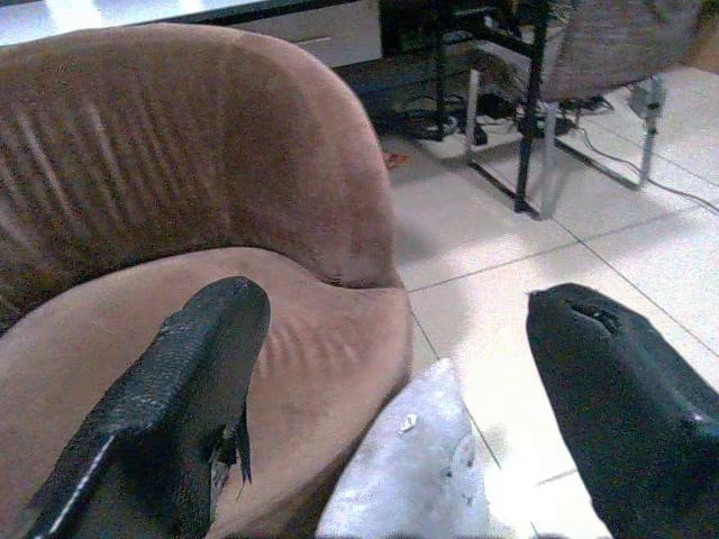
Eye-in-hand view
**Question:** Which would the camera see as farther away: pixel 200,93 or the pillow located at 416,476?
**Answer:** Pixel 200,93 is deeper.

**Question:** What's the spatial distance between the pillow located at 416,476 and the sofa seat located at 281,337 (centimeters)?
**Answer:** I'd say 25.2 cm.

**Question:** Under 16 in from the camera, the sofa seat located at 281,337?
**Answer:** No.

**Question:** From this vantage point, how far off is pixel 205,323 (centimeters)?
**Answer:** Depth: 7.5 cm.

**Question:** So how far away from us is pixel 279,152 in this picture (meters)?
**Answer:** About 0.675 m from the camera.

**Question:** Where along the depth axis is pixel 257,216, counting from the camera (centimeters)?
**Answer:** Somewhere near 76.3 cm.

